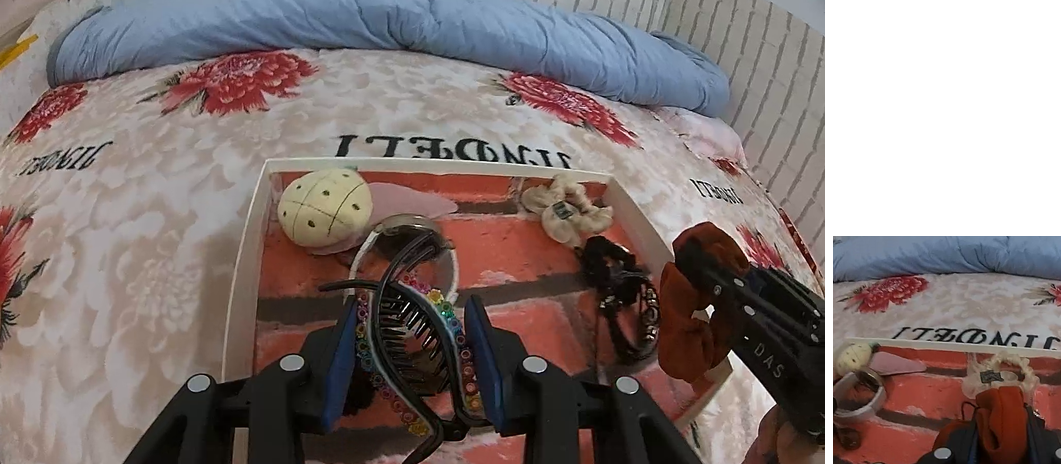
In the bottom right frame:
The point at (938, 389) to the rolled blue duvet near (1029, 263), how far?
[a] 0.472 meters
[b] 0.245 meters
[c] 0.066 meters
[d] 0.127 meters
a
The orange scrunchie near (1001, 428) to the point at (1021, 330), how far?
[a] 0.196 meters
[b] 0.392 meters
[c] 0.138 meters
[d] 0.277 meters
d
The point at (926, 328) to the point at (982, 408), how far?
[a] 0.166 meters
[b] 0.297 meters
b
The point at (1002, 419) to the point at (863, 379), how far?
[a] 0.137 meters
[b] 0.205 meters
b
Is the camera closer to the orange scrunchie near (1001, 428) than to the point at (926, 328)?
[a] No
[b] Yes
b
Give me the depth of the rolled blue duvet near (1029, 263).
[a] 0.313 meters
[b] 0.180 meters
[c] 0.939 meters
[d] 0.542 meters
d
